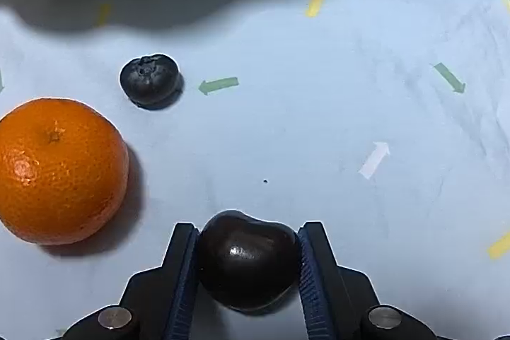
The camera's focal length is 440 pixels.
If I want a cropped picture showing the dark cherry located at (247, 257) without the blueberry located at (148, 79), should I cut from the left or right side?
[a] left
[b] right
[a] left

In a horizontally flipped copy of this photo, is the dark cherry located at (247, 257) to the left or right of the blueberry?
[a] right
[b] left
[b] left

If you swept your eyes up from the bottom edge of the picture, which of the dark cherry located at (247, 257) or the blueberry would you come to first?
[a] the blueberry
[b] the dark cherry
[b] the dark cherry

